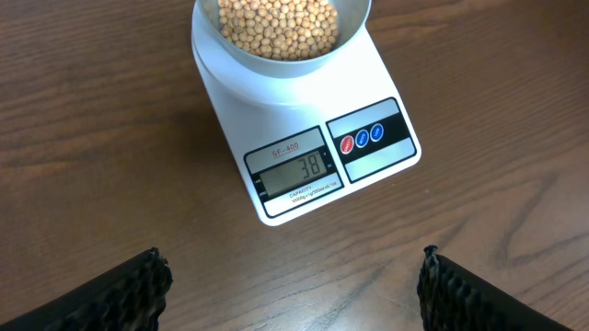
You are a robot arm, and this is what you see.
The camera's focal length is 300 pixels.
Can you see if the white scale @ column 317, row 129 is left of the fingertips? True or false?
false
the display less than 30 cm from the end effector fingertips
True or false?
true
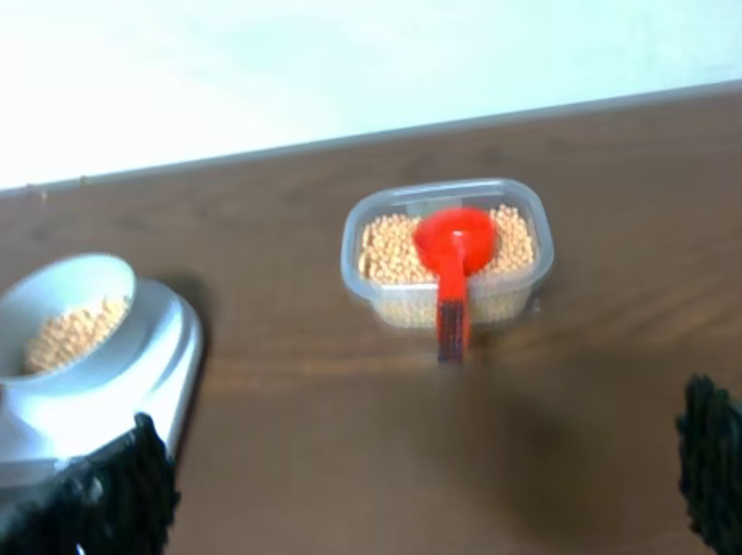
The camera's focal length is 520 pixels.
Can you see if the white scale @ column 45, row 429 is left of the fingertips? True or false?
true
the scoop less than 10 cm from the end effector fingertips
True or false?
false
